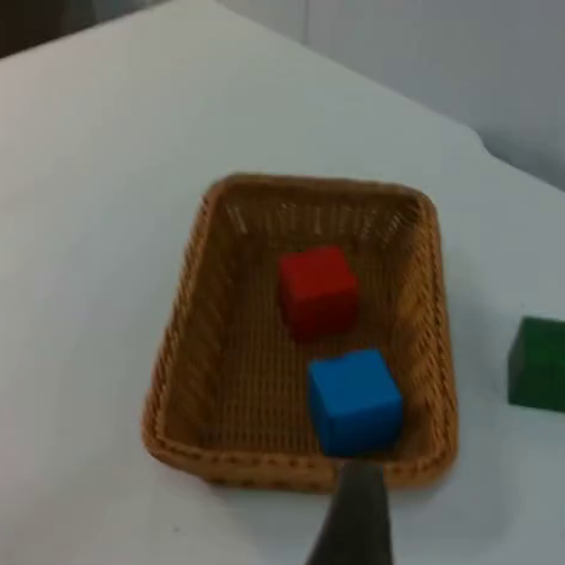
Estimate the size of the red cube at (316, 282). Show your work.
Actual span ~ 6.6 cm
Edge pixels: (311, 250), (325, 333)
Span in pixels = sqrt((325 - 311)**2 + (333 - 250)**2) = 84 px
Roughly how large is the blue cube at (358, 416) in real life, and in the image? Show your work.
Actual span ~ 6.6 cm
Edge pixels: (345, 356), (366, 452)
Span in pixels = sqrt((366 - 345)**2 + (452 - 356)**2) = 98 px
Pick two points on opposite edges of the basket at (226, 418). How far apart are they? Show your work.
Actual span ~ 19.3 cm
Edge pixels: (168, 326), (449, 342)
Span in pixels = sqrt((449 - 168)**2 + (342 - 326)**2) = 281 px
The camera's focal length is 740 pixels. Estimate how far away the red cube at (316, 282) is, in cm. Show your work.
Depth = focal length * actual span / span in pixels = 740 * 6.6 / 84 = 58.1 cm
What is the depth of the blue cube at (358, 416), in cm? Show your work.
Depth = focal length * actual span / span in pixels = 740 * 6.6 / 98 = 49.8 cm
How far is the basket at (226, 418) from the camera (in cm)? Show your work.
Depth = focal length * actual span / span in pixels = 740 * 19.3 / 281 = 50.8 cm
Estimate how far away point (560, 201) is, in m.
0.732
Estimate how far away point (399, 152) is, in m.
0.781
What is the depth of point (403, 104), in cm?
85.0
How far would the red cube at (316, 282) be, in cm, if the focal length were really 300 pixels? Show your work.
Depth = focal length * actual span / span in pixels = 300 * 6.6 / 84 = 23.6 cm
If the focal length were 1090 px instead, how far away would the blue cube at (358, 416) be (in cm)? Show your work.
Depth = focal length * actual span / span in pixels = 1090 * 6.6 / 98 = 73.4 cm
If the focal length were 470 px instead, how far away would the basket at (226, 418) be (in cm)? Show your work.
Depth = focal length * actual span / span in pixels = 470 * 19.3 / 281 = 32.3 cm
